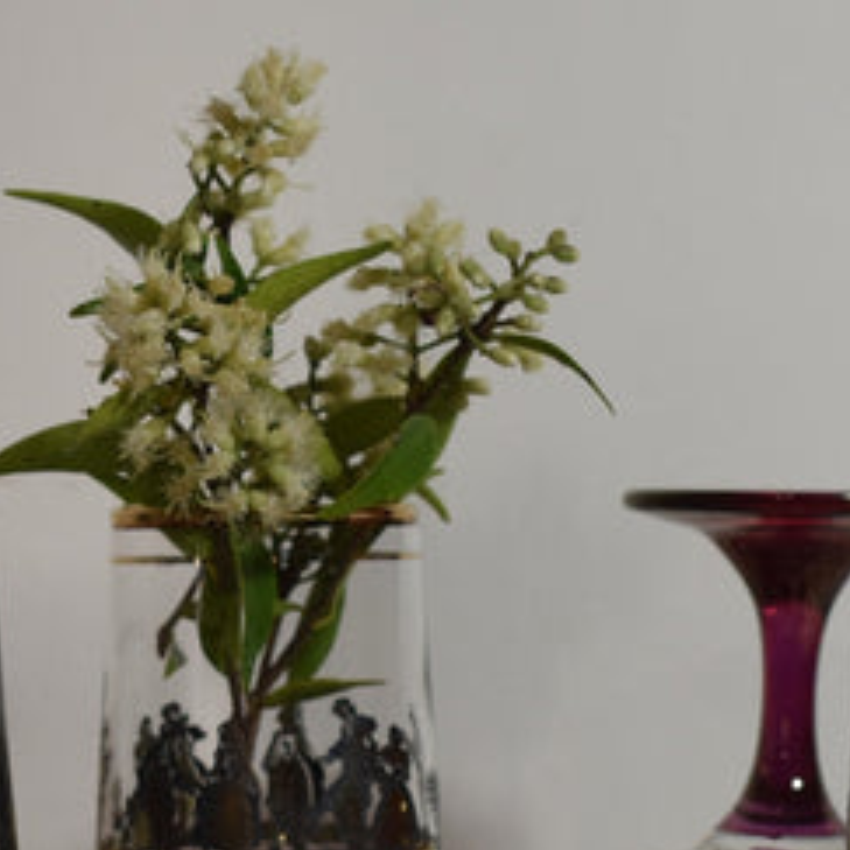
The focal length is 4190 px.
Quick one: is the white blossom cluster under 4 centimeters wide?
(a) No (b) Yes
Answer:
(a)
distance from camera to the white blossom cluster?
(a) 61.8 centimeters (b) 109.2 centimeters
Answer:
(a)
